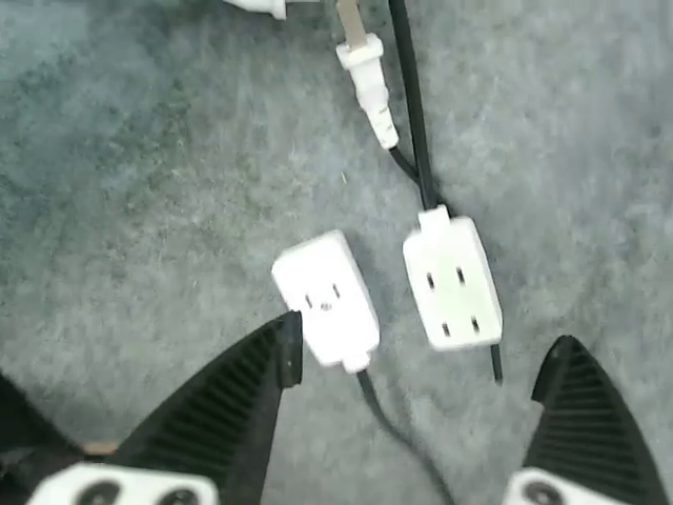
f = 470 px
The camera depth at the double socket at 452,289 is 18.4cm.
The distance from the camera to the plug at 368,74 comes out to 16.1cm.
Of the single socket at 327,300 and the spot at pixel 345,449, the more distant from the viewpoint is the spot at pixel 345,449.
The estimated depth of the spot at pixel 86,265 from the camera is 20.3cm.
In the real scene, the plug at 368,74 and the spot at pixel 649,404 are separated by 20.7cm, point to point.
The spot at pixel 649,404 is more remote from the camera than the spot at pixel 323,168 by 4.5cm.
